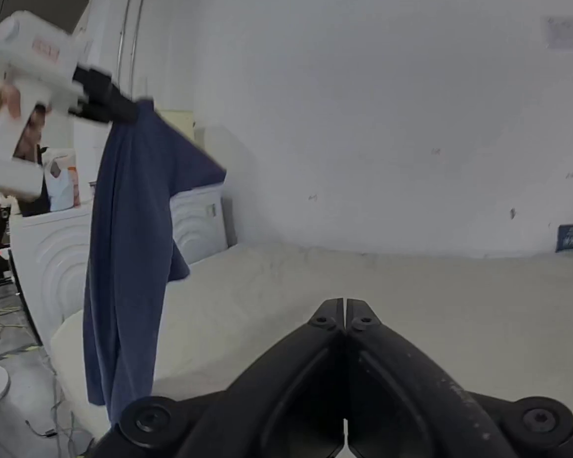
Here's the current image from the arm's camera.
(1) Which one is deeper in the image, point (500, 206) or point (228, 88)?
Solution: point (228, 88)
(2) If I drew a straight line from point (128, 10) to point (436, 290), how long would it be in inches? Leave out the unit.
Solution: 111.8
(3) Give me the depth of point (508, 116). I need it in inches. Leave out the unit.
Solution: 32.3
